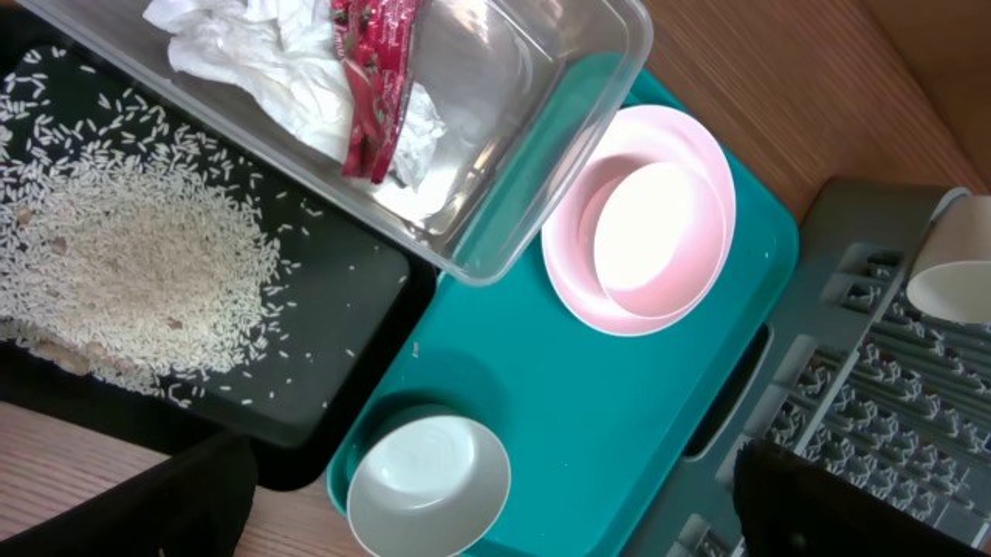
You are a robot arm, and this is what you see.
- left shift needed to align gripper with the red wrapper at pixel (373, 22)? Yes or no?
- yes
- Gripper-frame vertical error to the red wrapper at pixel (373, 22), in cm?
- 8 centimeters up
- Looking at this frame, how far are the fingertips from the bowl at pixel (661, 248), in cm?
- 38 centimeters
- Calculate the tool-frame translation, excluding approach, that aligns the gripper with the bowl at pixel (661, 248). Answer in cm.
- 14 centimeters right / 10 centimeters down
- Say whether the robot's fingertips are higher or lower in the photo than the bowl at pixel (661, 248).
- lower
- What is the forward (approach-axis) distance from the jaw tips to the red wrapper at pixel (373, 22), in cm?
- 25 centimeters
